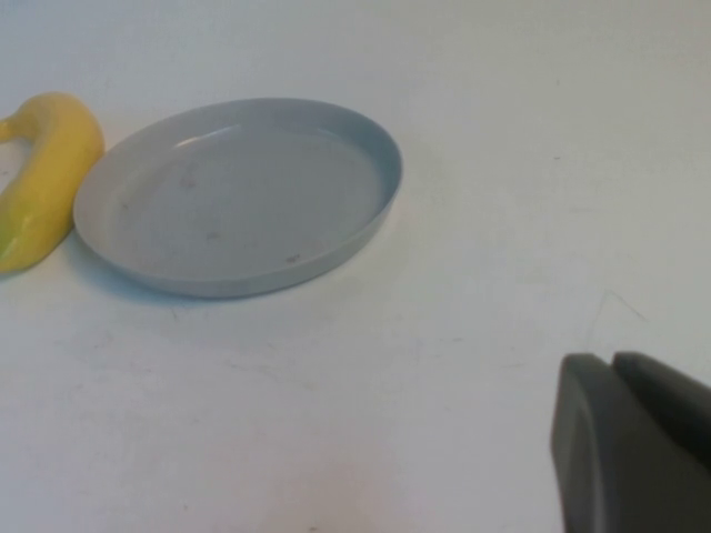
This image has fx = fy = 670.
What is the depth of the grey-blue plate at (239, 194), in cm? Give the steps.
Actual span ~ 18.9 cm
Edge pixels: (74, 215), (399, 183)
Apparent span = sqrt((399 - 74)**2 + (215 - 183)**2) = 327 px
Distance from the camera = focal length * actual span / apparent span = 670 * 18.9 / 327 = 38.7 cm
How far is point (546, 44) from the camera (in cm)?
54.6
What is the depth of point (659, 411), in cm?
9.4
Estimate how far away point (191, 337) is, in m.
0.334
